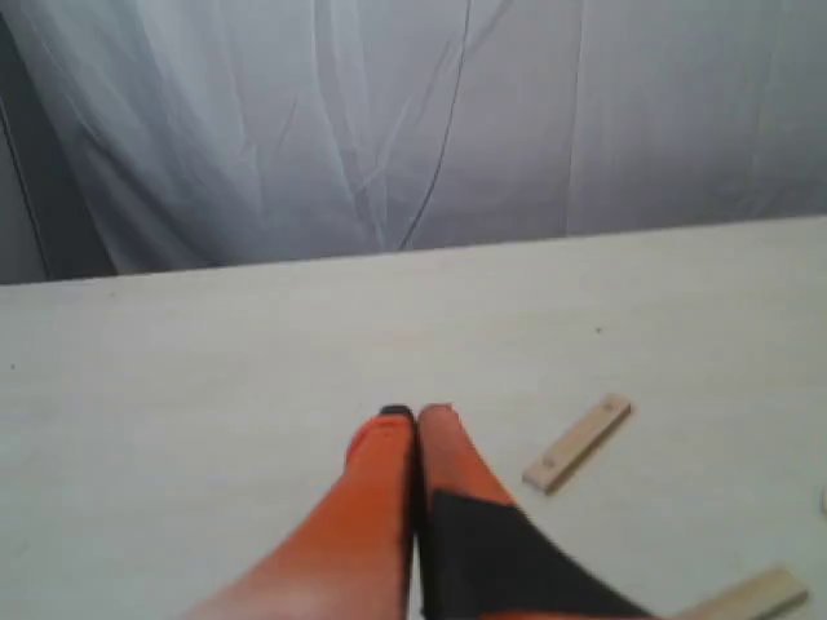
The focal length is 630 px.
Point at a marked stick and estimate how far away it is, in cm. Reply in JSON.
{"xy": [576, 443], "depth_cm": 42.1}
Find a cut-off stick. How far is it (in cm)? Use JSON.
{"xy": [750, 597], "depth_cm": 32.1}
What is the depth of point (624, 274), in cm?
65.3
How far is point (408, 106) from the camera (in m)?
0.776
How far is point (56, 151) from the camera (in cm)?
86.1
